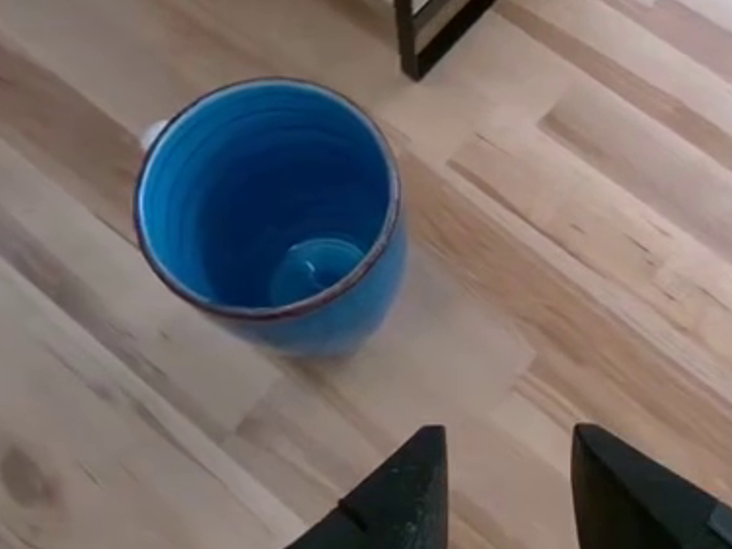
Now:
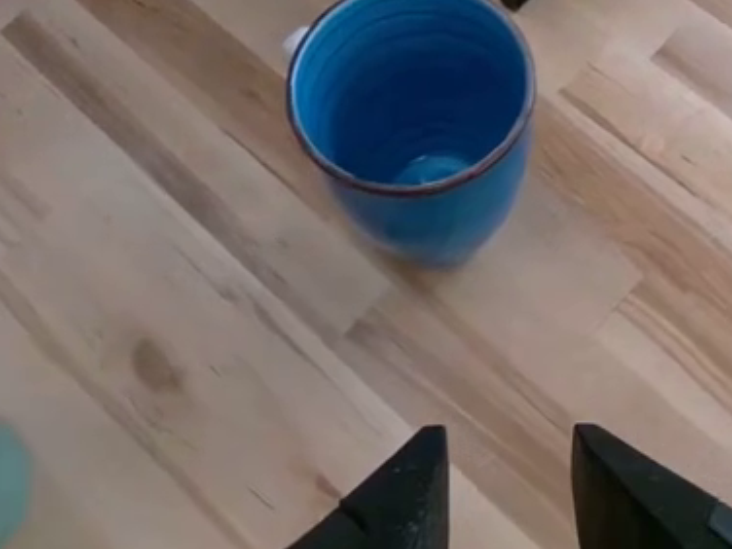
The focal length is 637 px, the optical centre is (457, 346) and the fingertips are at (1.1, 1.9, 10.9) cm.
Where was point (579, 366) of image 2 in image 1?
[478, 449]
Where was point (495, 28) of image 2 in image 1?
[354, 124]
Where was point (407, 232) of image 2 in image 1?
[289, 339]
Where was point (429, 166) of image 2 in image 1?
[308, 256]
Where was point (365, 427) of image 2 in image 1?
[256, 527]
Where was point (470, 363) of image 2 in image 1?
[364, 452]
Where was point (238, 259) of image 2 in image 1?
[116, 355]
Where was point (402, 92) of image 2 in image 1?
[270, 183]
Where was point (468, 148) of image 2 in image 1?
[346, 228]
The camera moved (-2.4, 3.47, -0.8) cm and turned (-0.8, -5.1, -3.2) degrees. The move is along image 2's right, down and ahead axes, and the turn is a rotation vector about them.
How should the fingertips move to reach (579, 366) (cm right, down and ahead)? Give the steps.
Same point in image 1: (478, 449)
Lens distortion: small
Without the rotation = (478, 449) rotated by (0.8, 5.1, 3.2) degrees = (529, 443)
Parallax in y = 443 - 366 = 77 px
Pixels from centre = 443 - 346 = 97 px
Depth = (focal length * move down - pixels from centre * move ahead) / parallax = (637 * 3.47 - 97 * (-0.8)) / 77 = (2210.39 - (-77.6)) / 77 = 2287.99 / 77 = 29.7 cm
Right of the camera = (x - centre x) * depth / focal length = (579 - 457) * 29.7 / 637 = 5.7 cm
Down from the camera = (y - centre y) * depth / focal length = (366 - 346) * 29.7 / 637 = 0.9 cm
Offset = (right, down, depth) - fingertips = (5.7, 0.9, 29.7) - (1.1, 1.9, 10.9) = (4.6, -1.0, 18.8) cm
Between the fingers? no
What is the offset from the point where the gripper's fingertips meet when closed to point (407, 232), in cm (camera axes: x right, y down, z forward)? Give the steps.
Same point in image 1: (289, 339)
Lens distortion: small
Without the rotation = (289, 339) rotated by (0.8, 5.1, 3.2) degrees = (349, 323)
Parallax in y = 323 - 232 = 91 px
Pixels from centre = 323 - 346 = -23 px
Depth = (focal length * move down - pixels from centre * move ahead) / parallax = (637 * 3.47 - (-23) * (-0.8)) / 91 = (2210.39 - 18.4) / 91 = 2191.99 / 91 = 24.1 cm
Right of the camera = (x - centre x) * depth / focal length = (407 - 457) * 24.1 / 637 = -1.9 cm
Down from the camera = (y - centre y) * depth / focal length = (232 - 346) * 24.1 / 637 = -4.3 cm
Offset = (right, down, depth) - fingertips = (-1.9, -4.3, 24.1) - (1.1, 1.9, 10.9) = (-3.0, -6.2, 13.2) cm
Between the fingers? no
